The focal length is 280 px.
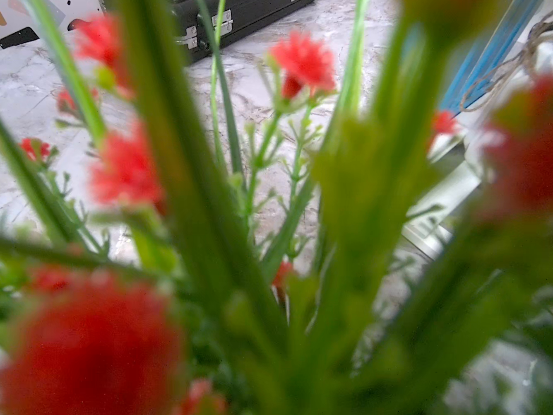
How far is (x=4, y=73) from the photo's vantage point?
0.327 meters

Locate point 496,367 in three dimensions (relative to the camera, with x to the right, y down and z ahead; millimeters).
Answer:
(122, 83, 168)

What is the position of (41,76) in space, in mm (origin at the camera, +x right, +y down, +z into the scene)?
(-299, -155, 325)

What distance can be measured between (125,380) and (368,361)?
46mm

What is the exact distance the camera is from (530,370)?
16.7 centimetres

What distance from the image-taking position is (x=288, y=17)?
0.444m

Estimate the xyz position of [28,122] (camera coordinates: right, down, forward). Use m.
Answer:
(-0.266, -0.085, 0.273)

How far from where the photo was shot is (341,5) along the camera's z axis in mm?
477

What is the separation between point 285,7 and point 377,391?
487 mm

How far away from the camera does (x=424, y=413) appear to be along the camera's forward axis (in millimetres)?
72

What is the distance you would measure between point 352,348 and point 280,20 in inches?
19.00

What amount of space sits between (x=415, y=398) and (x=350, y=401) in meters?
0.012

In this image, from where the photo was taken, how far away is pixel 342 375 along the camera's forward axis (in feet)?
0.192

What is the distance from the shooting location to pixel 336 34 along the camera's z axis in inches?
16.23

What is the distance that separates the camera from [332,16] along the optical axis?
17.79 inches

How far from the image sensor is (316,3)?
482 millimetres
